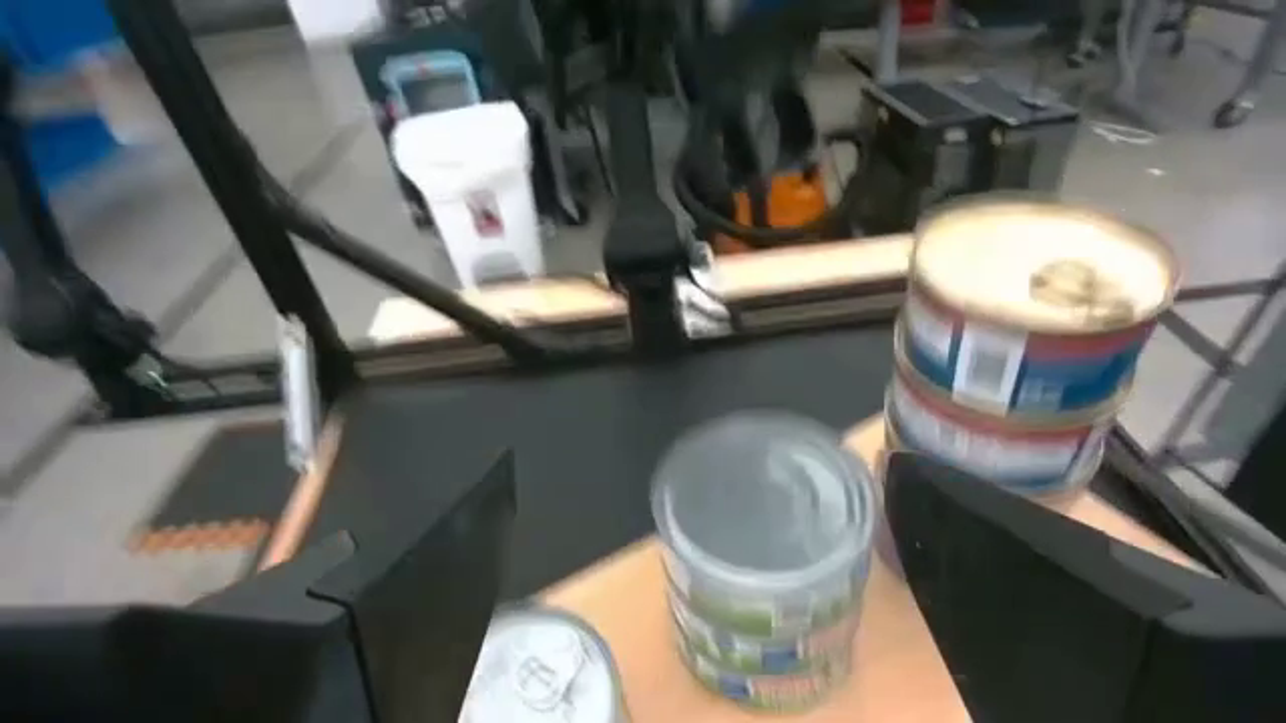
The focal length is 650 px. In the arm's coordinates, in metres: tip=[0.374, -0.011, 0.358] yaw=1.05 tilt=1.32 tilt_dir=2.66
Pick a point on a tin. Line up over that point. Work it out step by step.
Tin: at (1037, 458)
Where the gripper would land: below the image
Error right in the image ~ 0.117 m
Error up in the image ~ 0.094 m
Image right, in the arm's axes = (cos(yaw), sin(yaw)) = (cos(1.05), sin(1.05)) = (0.498, 0.867)
Image up, in the arm's axes = (-sin(yaw), cos(yaw)) = (-0.867, 0.498)
Move = error right * image right + error up * image up = 0.117 * (0.498, 0.867) + 0.094 * (-0.867, 0.498) = (-0.023, 0.148) m
New position = tip + move = (0.374, -0.011) + (-0.023, 0.148) = (0.351, 0.137) m
Length of the move = sqrt((-0.023)**2 + 0.148**2) = 0.150 m
Lined up already (within 0.02 m)? 0.150 >= 0.02, so no
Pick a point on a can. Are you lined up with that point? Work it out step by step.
Can: at (1041, 280)
Where the gripper would land: below the image
Error right in the image ~ 0.115 m
Error up in the image ~ 0.112 m
Image right, in the arm's axes = (cos(yaw), sin(yaw)) = (cos(1.05), sin(1.05)) = (0.498, 0.867)
Image up, in the arm's axes = (-sin(yaw), cos(yaw)) = (-0.867, 0.498)
Move = error right * image right + error up * image up = 0.115 * (0.498, 0.867) + 0.112 * (-0.867, 0.498) = (-0.040, 0.155) m
New position = tip + move = (0.374, -0.011) + (-0.040, 0.155) = (0.334, 0.144) m
Length of the move = sqrt((-0.040)**2 + 0.155**2) = 0.160 m
Lined up (within 0.02 m)? 0.160 >= 0.02, so no
